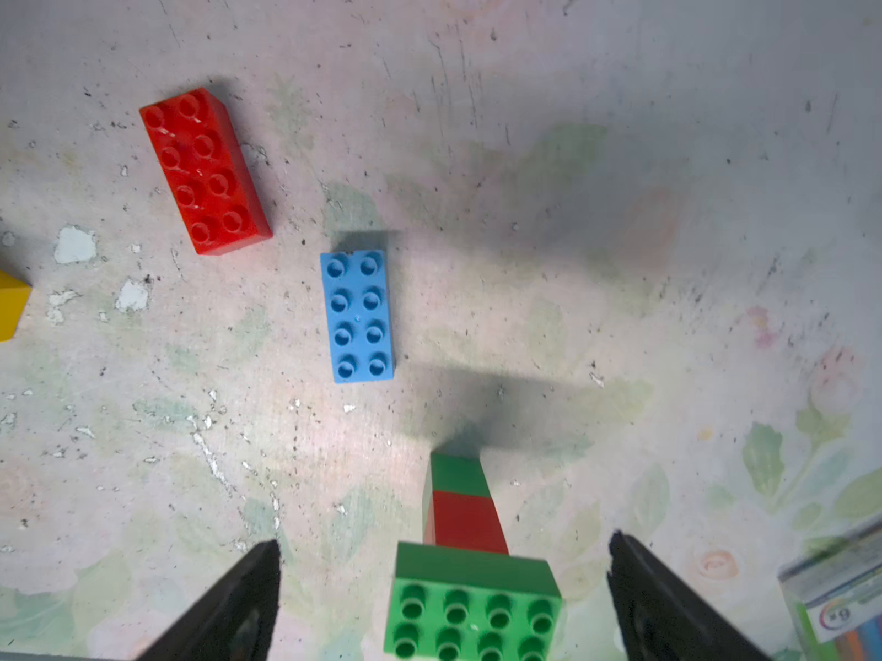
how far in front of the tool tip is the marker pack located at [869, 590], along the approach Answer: 0.094 m
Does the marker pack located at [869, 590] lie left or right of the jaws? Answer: right
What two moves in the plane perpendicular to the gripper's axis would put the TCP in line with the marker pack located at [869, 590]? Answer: right 0.292 m, then down 0.164 m
